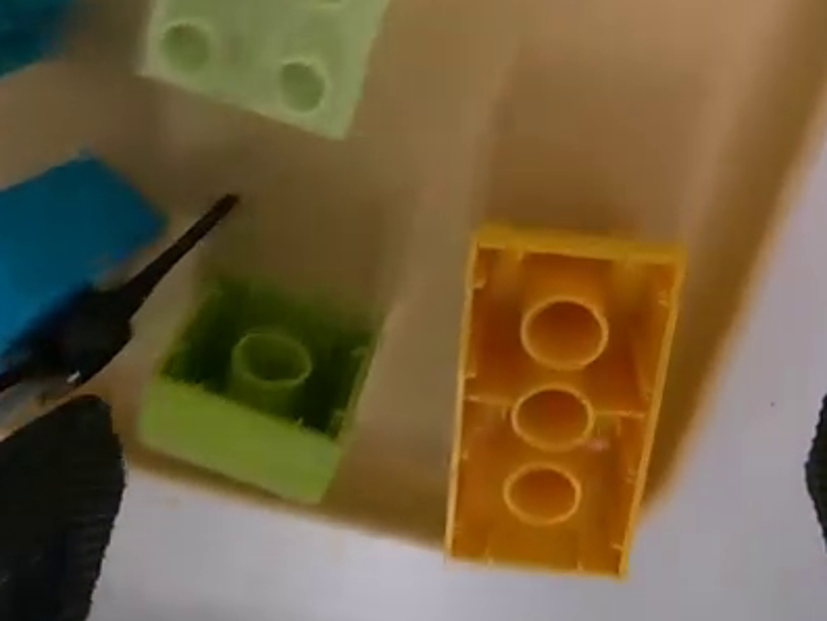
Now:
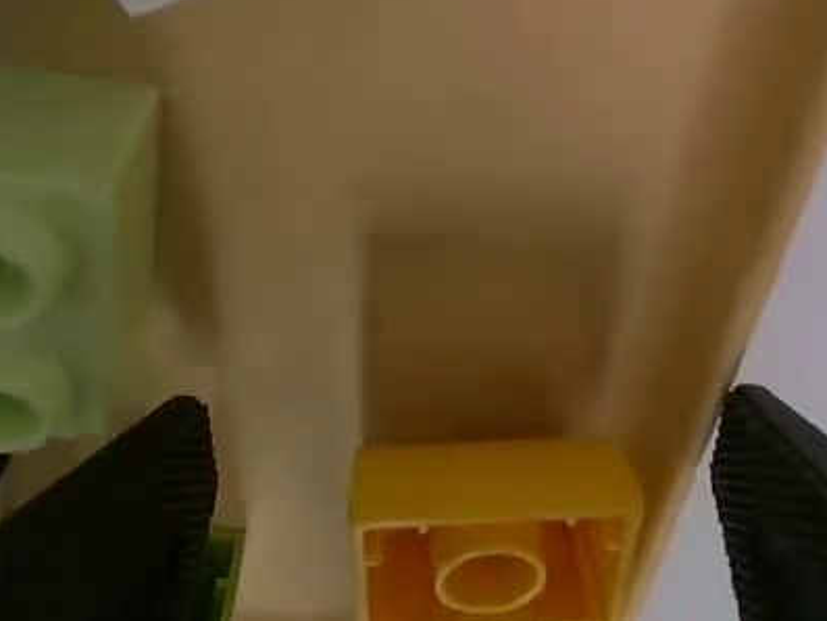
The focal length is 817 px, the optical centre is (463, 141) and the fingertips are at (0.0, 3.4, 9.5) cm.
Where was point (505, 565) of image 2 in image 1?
[577, 320]
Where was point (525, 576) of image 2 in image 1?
[593, 333]
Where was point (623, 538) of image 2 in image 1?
[672, 293]
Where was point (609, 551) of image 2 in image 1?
[660, 306]
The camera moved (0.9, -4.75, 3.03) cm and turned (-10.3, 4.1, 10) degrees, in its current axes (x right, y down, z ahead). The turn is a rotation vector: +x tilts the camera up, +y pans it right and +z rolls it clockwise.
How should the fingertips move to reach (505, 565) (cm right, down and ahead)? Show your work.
Same point in image 1: (577, 320)
Lens distortion: small
Without the rotation = (577, 320) rotated by (10.3, -4.1, -10) degrees = (532, 154)
Disparity in y = 154 − 565 = -411 px
Pixels from centre = 154 − 141 = 13 px
Depth = (focal length × move down − pixels from centre × move ahead) / disparity = (817 × (-4.75) − 13 × 3.03) / (-411) = (-3880.75 − 39.39) / (-411) = -3920.14 / (-411) = 9.5 cm
Right of the camera = (x − centre x) × depth / focal length = (505 − 463) × 9.5 / 817 = 0.5 cm
Down from the camera = (y − centre y) × depth / focal length = (565 − 141) × 9.5 / 817 = 4.9 cm
Offset = (right, down, depth) − fingertips = (0.5, 4.9, 9.5) − (0.0, 3.4, 9.5) = (0.5, 1.5, 0.0) cm
Between the fingers? maybe
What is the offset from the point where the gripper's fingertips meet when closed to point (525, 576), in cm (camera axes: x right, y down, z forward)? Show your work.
Same point in image 1: (593, 333)
Lens distortion: small
Without the rotation = (593, 333) rotated by (10.3, -4.1, -10) degrees = (549, 163)
Disparity in y = 163 − 576 = -413 px
Pixels from centre = 163 − 141 = 22 px
Depth = (focal length × move down − pixels from centre × move ahead) / disparity = (817 × (-4.75) − 22 × 3.03) / (-413) = (-3880.75 − 66.66) / (-413) = -3947.41 / (-413) = 9.6 cm
Right of the camera = (x − centre x) × depth / focal length = (525 − 463) × 9.6 / 817 = 0.7 cm
Down from the camera = (y − centre y) × depth / focal length = (576 − 141) × 9.6 / 817 = 5.1 cm
Offset = (right, down, depth) − fingertips = (0.7, 5.1, 9.6) − (0.0, 3.4, 9.5) = (0.7, 1.7, 0.1) cm
Between the fingers? maybe
